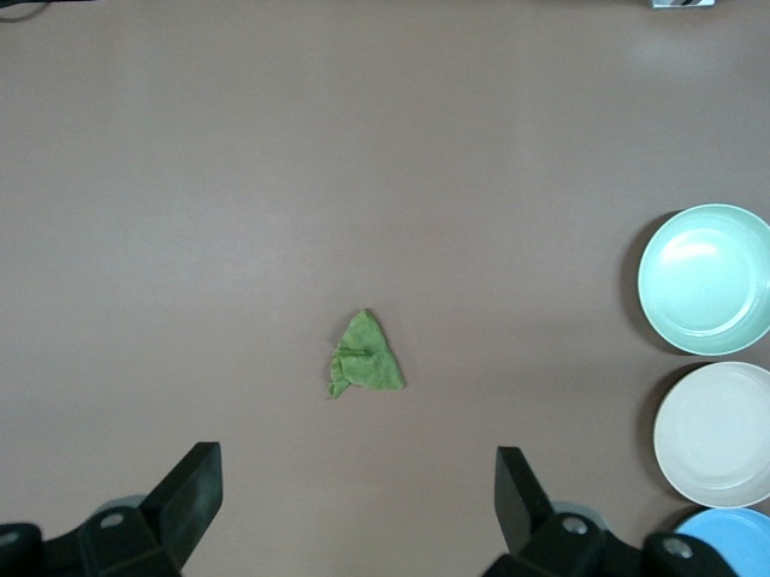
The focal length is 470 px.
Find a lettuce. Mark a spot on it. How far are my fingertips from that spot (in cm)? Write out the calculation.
Where the fingertips would meet: pixel (359, 469), depth ~ 16.4 cm
Lettuce: pixel (365, 357), depth ~ 61.3 cm
Ahead = object depth - fingertip depth = 61.3 - 16.4 = 44.9 cm
Right of the fingertips ~ -2.1 cm
Down from the fingertips ~ 2.2 cm
Total distance = sqrt(ahead**2 + right**2 + down**2) = sqrt(44.9**2 + (-2.1)**2 + 2.2**2) = 45.0 cm
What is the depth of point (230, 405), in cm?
62.6
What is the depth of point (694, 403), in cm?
62.4
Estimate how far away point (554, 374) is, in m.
0.629
